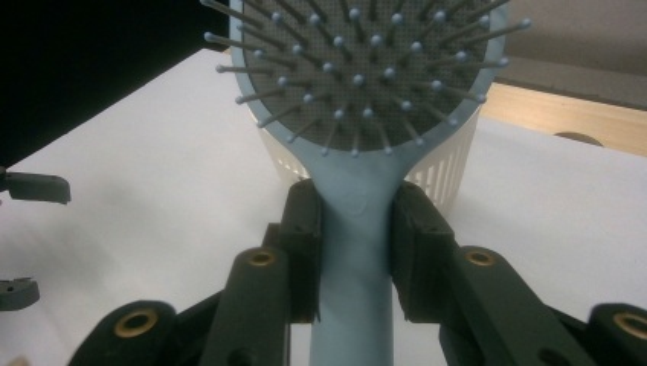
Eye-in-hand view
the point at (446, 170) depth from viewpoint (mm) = 209
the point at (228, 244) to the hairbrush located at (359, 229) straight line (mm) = 222
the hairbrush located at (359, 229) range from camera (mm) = 89
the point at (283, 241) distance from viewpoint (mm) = 75
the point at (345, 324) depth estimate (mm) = 91
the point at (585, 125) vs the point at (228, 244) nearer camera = point at (228, 244)
